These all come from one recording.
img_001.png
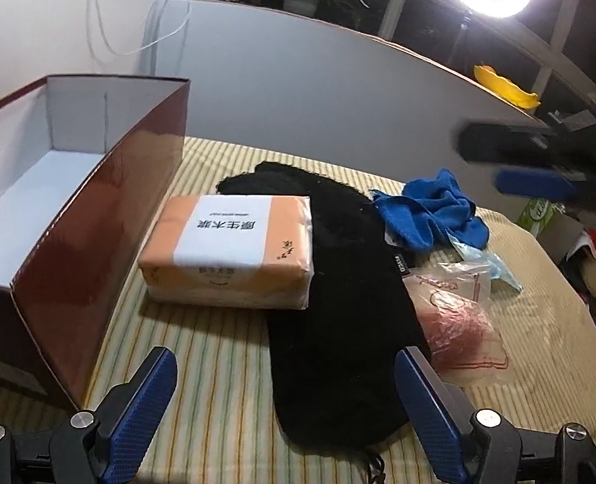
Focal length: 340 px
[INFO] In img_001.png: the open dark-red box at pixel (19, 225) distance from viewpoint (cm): 22.5
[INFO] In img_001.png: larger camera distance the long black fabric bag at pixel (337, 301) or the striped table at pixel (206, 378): long black fabric bag
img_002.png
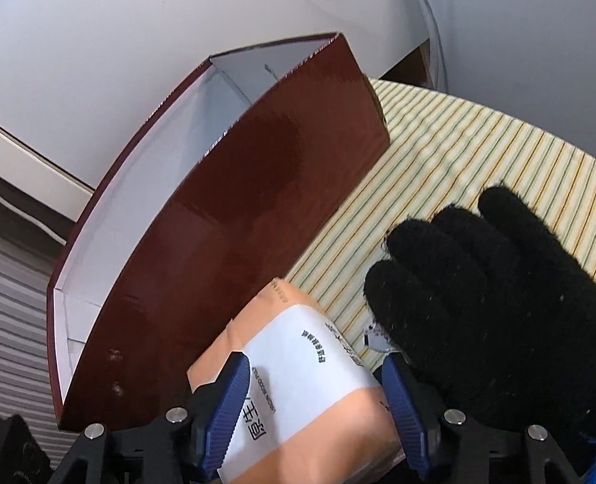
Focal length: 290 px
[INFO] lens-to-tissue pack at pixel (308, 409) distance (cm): 9.6
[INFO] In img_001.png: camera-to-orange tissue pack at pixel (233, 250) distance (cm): 19.3
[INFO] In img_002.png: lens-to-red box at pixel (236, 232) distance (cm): 15.9
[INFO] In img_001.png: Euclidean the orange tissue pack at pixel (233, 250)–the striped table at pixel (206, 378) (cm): 7.7
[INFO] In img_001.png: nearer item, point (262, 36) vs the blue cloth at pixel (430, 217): blue cloth at pixel (430, 217)
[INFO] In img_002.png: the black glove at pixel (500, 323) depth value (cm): 9.9
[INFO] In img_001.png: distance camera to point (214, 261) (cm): 18.7
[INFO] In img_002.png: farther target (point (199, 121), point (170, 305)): point (199, 121)
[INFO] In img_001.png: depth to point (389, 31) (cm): 120.0
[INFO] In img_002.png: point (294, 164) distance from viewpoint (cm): 16.4
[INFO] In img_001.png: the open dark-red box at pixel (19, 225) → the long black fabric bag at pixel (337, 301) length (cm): 28.0
